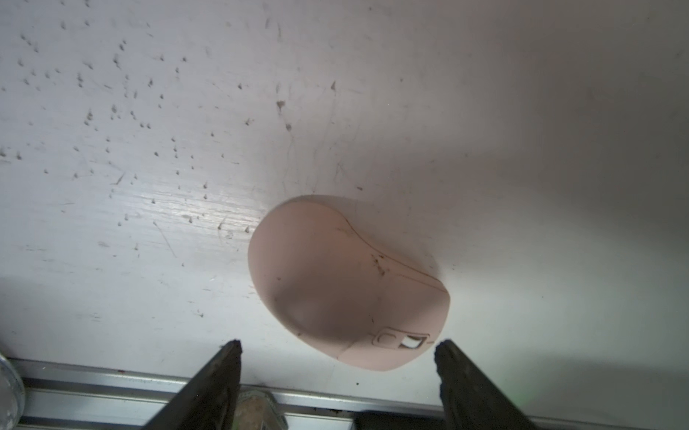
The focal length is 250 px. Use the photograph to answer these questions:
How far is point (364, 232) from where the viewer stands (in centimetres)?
13.7

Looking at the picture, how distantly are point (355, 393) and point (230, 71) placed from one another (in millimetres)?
193

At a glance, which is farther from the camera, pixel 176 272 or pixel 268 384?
pixel 268 384

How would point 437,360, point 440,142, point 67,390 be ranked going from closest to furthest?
point 437,360
point 440,142
point 67,390

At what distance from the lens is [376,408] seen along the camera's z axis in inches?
6.97

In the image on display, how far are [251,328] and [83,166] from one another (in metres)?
0.113

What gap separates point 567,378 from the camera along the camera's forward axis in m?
0.186

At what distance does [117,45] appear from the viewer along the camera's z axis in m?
0.102

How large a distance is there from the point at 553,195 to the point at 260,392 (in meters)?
0.208

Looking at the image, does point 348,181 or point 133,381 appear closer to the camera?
point 348,181

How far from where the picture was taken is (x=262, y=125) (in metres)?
0.116

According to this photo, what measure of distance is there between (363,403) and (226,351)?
130mm

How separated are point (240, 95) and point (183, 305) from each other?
0.365 feet

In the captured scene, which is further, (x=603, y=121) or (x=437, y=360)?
(x=603, y=121)

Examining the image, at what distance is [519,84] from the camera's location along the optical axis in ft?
0.401

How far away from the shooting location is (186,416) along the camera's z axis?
0.062m

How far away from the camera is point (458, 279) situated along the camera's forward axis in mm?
152

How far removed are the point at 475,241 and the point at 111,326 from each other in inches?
8.37

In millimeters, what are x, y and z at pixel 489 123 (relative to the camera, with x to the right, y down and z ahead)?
(73, -43, 126)

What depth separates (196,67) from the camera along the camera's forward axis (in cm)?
10.7

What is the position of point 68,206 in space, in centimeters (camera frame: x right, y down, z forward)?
(-13.4, -0.4, 11.8)

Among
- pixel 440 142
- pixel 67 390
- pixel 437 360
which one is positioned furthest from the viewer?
pixel 67 390

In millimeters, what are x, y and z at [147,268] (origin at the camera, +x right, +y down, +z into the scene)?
(-105, 27, 131)
